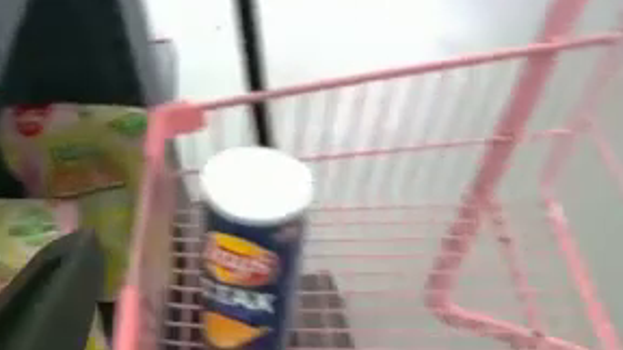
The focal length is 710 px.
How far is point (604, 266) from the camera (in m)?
1.542
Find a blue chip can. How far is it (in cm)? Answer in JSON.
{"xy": [256, 180], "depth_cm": 43.6}
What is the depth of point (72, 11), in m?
0.654
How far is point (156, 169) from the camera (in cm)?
60.4
